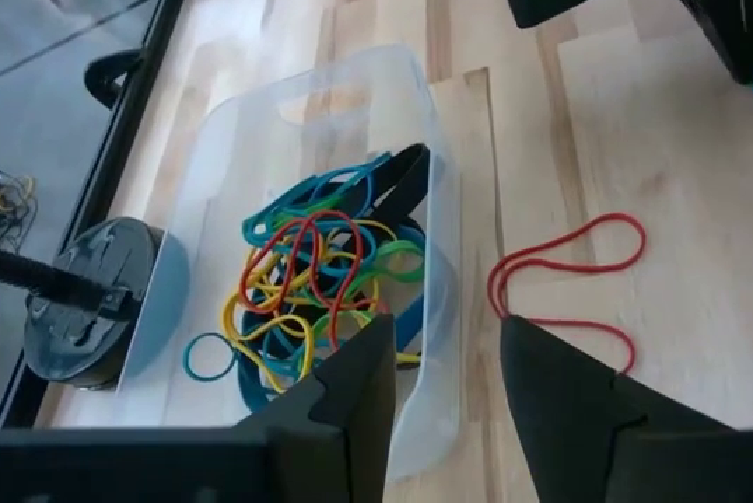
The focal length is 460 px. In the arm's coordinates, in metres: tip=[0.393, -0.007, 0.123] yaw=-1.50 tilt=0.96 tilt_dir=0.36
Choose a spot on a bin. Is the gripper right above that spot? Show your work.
Bin: pixel (426, 182)
Spot straight below the gripper: (530, 425)
Error right in the picture ≈ -0.033 m
Error up in the picture ≈ 0.119 m
Picture right, in the arm's axes = (cos(yaw), sin(yaw)) = (cos(-1.50), sin(-1.50)) = (0.071, -0.997)
Picture up, in the arm's axes = (-sin(yaw), cos(yaw)) = (0.997, 0.071)
Move = error right × picture right + error up × picture up = -0.033 × (0.071, -0.997) + 0.119 × (0.997, 0.071) = (0.116, 0.041) m
New position = tip + move = (0.393, -0.007) + (0.116, 0.041) = (0.509, 0.034) m
Distance to move = √(0.116² + 0.041²) = 0.123 m
Lined up (within 0.02 m)? 0.123 ≥ 0.02, so no
